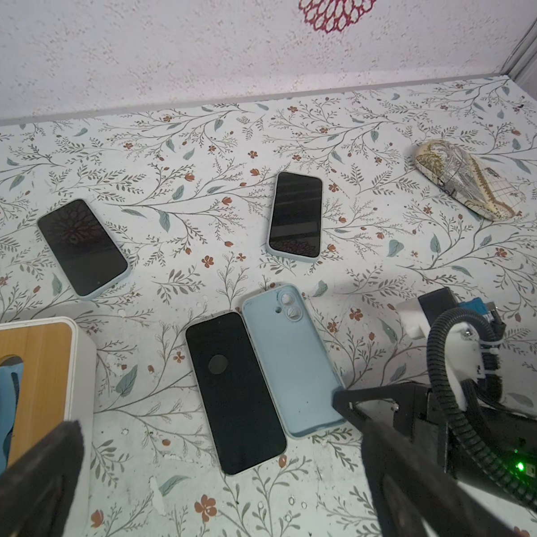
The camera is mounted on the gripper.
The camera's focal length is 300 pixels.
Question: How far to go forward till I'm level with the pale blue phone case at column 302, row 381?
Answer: Projected onto the approach axis, the distance from the fingertips to the pale blue phone case at column 302, row 381 comes to 17.8 cm.

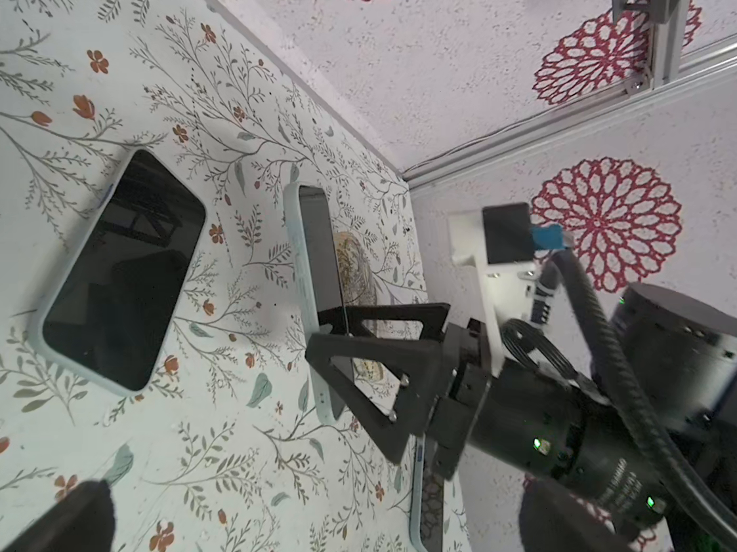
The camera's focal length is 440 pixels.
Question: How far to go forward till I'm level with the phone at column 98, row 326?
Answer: Projected onto the approach axis, the distance from the fingertips to the phone at column 98, row 326 comes to 13.6 cm.

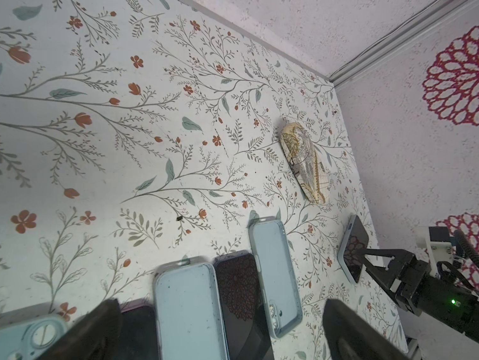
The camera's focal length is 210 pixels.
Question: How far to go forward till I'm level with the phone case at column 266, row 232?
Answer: Projected onto the approach axis, the distance from the fingertips to the phone case at column 266, row 232 comes to 20.3 cm.

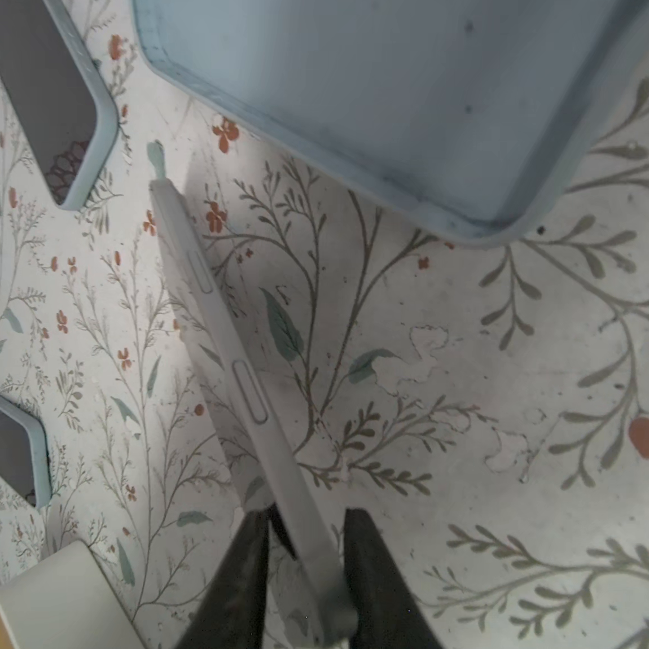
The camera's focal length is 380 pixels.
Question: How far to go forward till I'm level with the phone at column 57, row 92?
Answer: Projected onto the approach axis, the distance from the fingertips to the phone at column 57, row 92 comes to 17.9 cm.

